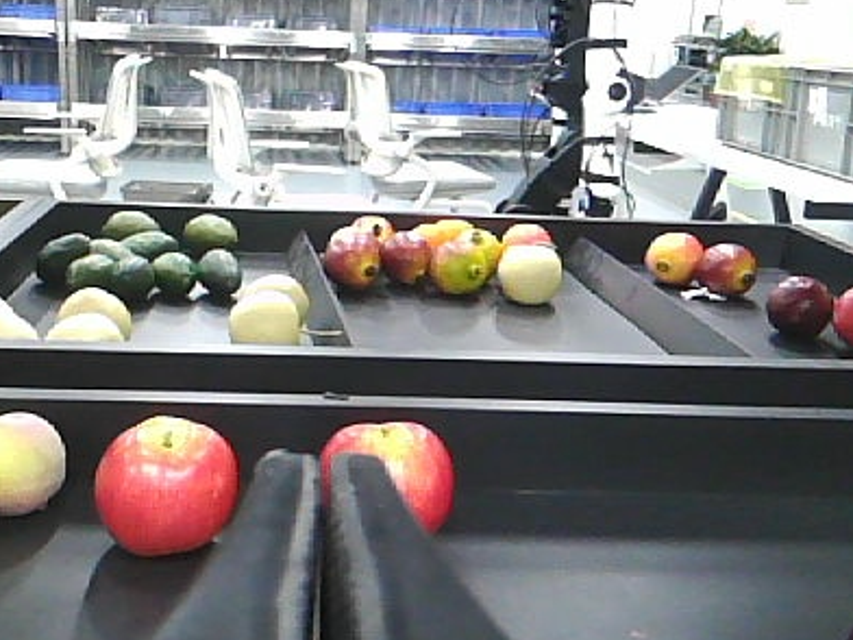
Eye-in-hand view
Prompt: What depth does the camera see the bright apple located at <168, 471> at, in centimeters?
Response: I'd estimate 71 centimeters.

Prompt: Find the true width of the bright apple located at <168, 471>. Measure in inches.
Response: Close to 4 inches.

